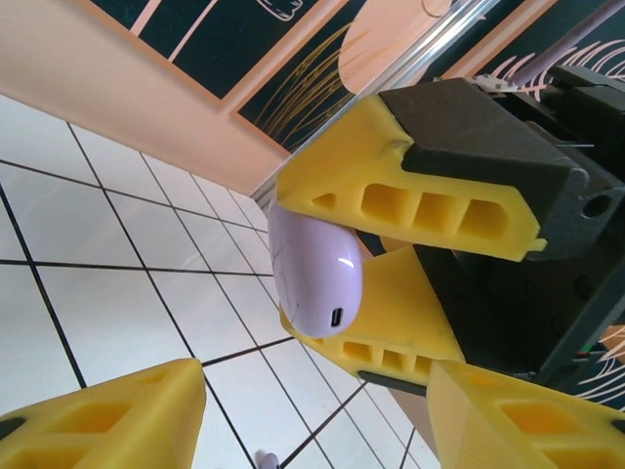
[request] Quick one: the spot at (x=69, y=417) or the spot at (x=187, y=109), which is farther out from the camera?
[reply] The spot at (x=187, y=109)
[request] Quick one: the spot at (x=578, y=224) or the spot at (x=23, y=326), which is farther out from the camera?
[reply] The spot at (x=23, y=326)
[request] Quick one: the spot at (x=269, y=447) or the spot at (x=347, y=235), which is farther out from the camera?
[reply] The spot at (x=269, y=447)
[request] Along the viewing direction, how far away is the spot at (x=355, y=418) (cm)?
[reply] 47.0 cm
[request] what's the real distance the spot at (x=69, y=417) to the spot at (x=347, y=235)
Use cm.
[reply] 7.1 cm
